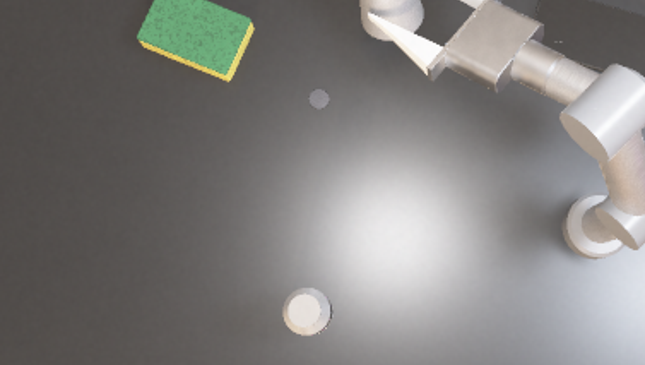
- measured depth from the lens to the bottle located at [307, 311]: 967 mm
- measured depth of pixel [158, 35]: 1098 mm
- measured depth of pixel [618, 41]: 1102 mm
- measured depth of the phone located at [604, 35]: 1104 mm
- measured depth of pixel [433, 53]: 980 mm
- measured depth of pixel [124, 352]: 1088 mm
